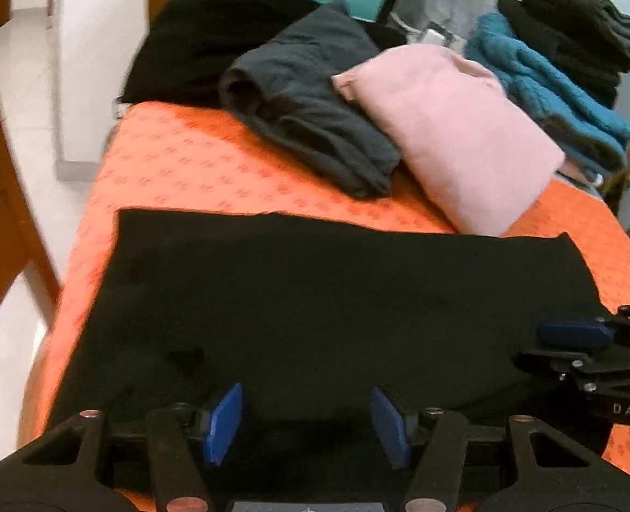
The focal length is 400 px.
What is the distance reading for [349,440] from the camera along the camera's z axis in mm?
155

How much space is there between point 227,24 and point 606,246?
0.605m

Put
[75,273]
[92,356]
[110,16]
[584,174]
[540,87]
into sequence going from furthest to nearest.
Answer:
[110,16] > [584,174] > [540,87] > [75,273] > [92,356]

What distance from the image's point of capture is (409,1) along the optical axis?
0.894 m

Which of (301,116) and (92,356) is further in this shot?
(301,116)

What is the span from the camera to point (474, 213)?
33.9cm

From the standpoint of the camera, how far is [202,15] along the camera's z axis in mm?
332

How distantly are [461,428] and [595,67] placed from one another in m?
0.709

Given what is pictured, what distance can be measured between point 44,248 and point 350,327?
41.0cm

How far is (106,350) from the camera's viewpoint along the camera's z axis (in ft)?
0.536

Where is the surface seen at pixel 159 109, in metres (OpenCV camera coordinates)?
(-0.140, -0.135, 0.334)

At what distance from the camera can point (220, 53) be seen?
34.0cm

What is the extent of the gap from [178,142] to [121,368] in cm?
20.7

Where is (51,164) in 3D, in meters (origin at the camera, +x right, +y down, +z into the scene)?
(-0.962, -0.355, 1.241)

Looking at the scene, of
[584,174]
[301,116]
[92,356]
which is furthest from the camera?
[584,174]

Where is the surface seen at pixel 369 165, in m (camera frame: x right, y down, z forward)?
(0.043, -0.073, 0.320)

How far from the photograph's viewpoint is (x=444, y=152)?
12.84 inches

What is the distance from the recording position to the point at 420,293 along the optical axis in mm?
232

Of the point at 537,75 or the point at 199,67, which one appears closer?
the point at 199,67

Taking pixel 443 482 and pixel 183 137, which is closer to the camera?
pixel 443 482

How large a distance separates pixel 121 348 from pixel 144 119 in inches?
9.02

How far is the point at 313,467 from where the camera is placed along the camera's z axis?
142mm

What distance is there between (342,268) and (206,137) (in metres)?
0.183
